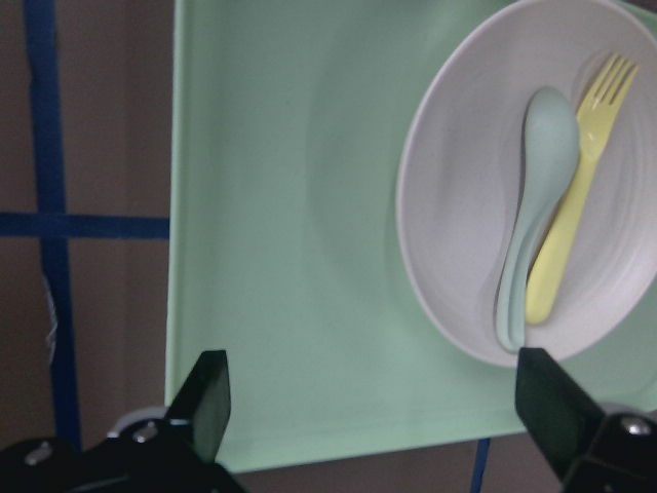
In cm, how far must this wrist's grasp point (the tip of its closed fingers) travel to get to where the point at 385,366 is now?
10.9

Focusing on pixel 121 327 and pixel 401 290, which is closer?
pixel 121 327

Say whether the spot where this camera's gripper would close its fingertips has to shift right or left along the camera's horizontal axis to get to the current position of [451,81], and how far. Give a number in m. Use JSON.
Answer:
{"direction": "right", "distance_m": 0.040}

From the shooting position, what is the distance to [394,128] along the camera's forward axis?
0.234 metres

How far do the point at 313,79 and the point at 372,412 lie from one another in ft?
0.583

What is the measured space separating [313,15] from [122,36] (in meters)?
0.078

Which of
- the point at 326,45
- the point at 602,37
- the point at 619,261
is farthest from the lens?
the point at 619,261

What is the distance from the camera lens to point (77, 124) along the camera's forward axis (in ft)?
0.609

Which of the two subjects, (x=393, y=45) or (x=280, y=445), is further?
(x=280, y=445)

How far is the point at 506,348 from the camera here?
11.61 inches

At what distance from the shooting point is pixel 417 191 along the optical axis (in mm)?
236

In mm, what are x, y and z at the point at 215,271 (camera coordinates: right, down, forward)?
(-55, 12, 217)

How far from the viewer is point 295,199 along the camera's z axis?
0.223m

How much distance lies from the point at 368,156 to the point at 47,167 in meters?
0.136

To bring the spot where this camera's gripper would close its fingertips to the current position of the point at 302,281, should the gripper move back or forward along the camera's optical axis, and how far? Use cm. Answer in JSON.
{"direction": "forward", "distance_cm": 7.4}

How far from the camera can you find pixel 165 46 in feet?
0.625

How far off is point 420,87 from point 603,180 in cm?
14.1

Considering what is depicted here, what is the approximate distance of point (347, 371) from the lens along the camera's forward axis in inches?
10.02

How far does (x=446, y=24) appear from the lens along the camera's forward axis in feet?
0.758

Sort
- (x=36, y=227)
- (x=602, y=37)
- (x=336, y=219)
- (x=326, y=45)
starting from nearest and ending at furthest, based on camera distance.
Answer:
(x=36, y=227), (x=326, y=45), (x=336, y=219), (x=602, y=37)

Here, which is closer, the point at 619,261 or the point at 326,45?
the point at 326,45

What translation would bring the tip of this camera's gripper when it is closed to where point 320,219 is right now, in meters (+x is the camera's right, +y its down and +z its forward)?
(-0.019, -0.051, 0.070)

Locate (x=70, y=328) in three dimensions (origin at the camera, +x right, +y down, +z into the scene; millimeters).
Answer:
(-112, 35, 201)

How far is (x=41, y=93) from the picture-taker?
179mm

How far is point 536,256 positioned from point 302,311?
0.146 m

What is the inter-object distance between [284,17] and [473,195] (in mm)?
130

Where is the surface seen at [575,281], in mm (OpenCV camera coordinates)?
(151, 24, 303)
